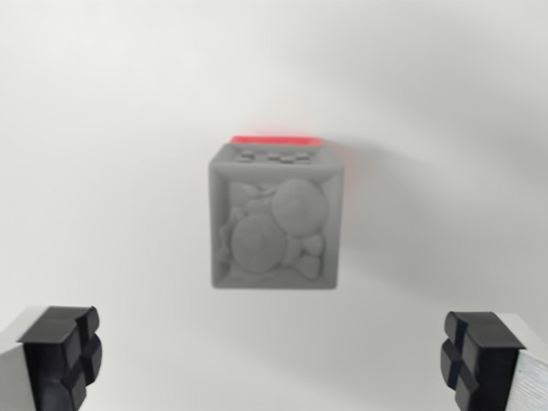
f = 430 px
Taking depth into account, the spot at (389, 79) and the spot at (241, 196) are 14.1 centimetres apart.
Along the camera's viewing axis, the spot at (402, 149) is 27.7 centimetres out.
The depth of the spot at (389, 79) is 26.5 centimetres.
In camera coordinates, the spot at (89, 62) has a depth of 26.3 centimetres.
